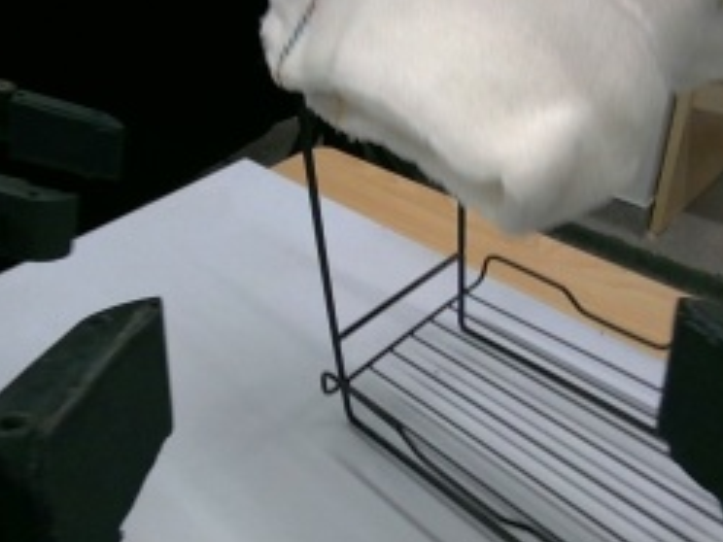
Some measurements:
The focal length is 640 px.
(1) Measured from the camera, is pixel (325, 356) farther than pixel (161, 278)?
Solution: No
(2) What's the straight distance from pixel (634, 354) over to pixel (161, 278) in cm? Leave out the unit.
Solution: 35.6
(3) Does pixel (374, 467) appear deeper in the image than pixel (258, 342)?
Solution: No
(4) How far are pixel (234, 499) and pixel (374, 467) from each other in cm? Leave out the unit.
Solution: 7.8
